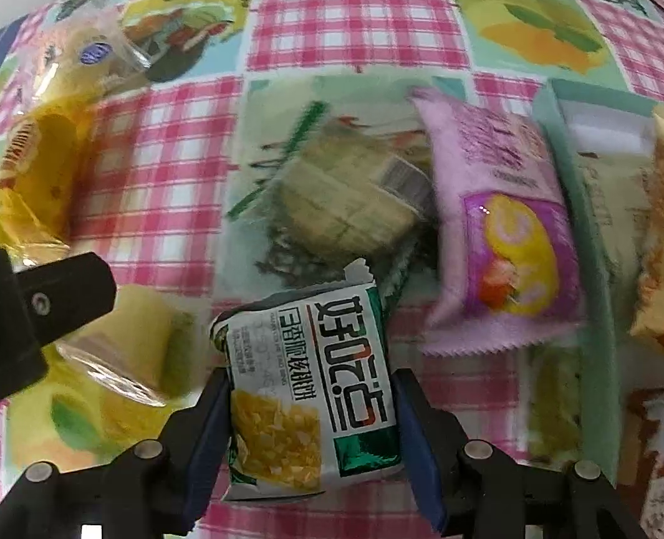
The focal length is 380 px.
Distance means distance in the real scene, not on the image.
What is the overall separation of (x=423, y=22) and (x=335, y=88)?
0.075m

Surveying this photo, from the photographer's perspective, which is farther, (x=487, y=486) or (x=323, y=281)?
(x=323, y=281)

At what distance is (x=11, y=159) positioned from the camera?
12.3cm

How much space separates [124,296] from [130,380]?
0.101 feet

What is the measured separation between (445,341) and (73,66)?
8.94 inches

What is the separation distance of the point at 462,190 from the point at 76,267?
117 mm

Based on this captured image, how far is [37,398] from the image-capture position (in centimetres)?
13.7

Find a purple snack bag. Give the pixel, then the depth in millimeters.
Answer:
(507,234), 107 millimeters

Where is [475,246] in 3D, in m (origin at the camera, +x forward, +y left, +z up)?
(0.109, -0.043, 0.007)

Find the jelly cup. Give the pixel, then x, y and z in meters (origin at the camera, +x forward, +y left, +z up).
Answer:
(133, 342), at (0.116, 0.067, -0.025)

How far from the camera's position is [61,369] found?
0.462ft

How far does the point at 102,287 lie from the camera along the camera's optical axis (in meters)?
0.092

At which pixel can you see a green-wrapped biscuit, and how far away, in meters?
[343,204], 0.134 meters

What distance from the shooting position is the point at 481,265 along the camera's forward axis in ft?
0.349

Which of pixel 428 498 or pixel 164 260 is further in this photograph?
pixel 164 260

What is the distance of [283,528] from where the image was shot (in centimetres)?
11.7

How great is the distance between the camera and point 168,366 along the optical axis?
5.49 inches

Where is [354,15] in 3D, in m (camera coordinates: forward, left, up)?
(0.191, -0.016, 0.150)

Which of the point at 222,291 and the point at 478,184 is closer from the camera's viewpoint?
the point at 478,184

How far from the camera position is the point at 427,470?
7.6cm

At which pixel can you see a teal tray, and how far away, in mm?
(597, 273), 112 mm

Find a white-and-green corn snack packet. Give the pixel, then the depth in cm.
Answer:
[309,385], 10.6 cm
